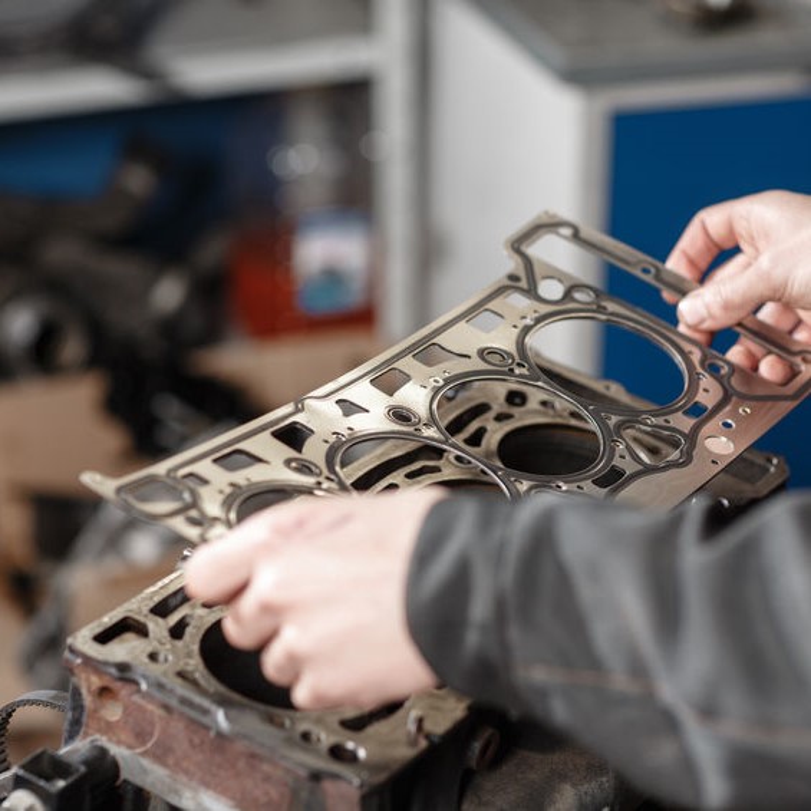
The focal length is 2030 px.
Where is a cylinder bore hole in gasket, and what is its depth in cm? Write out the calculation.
Pixel: (408, 465)
Edges: (339, 460), (497, 481)
Size in pixels = √((497 - 339)² + (481 - 460)²) = 159 px
Actual size ≈ 7.8 cm
Depth = focal length · actual size / size in pixels = 2030 · 7.8 / 159 = 99.6 cm
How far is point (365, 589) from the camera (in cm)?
81.0
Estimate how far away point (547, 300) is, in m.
1.057
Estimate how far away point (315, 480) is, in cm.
92.4
